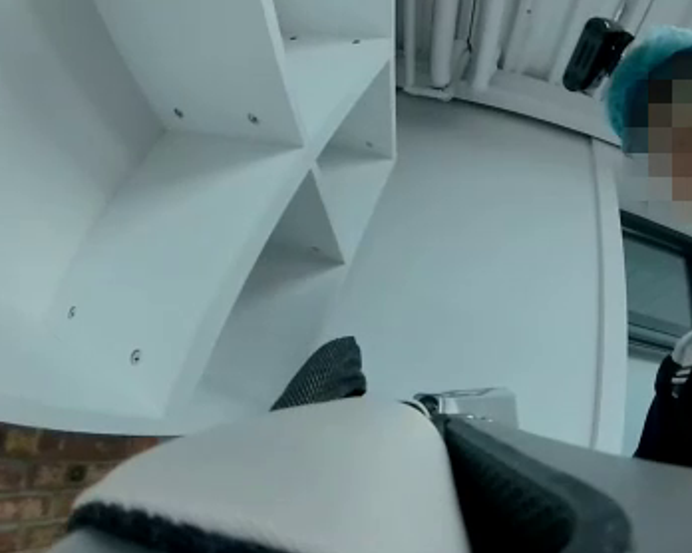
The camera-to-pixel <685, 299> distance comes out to 40 inches.
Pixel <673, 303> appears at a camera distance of 41 inches.
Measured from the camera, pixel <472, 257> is 37 inches away.
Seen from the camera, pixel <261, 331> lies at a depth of 22 inches.
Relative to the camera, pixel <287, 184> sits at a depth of 13 inches.
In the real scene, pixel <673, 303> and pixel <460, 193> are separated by 57 inches, point to point.
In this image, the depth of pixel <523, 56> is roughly 44 inches.
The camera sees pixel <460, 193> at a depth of 42 inches.
